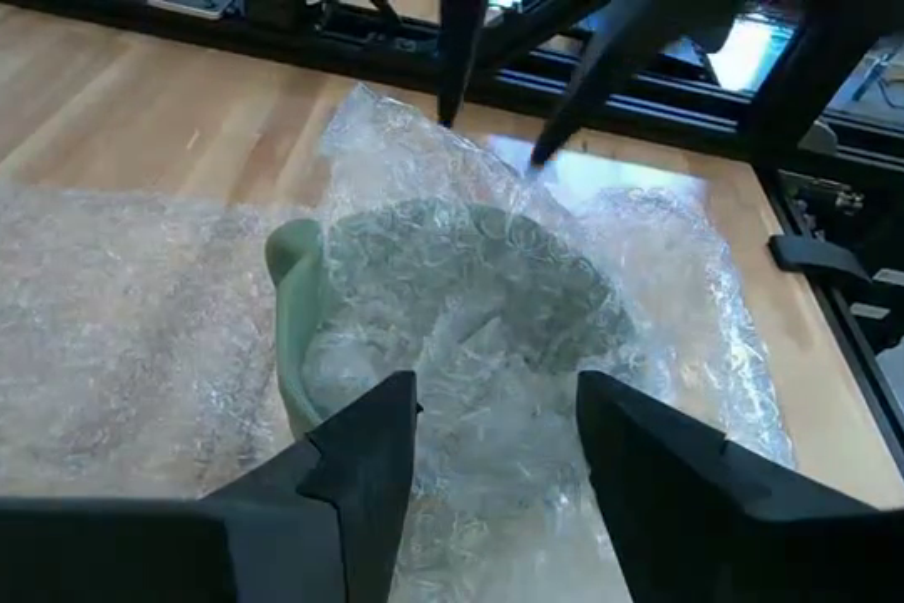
**Are my fingertips within 35 cm of the bubble wrap at (89, 391)?**
Yes

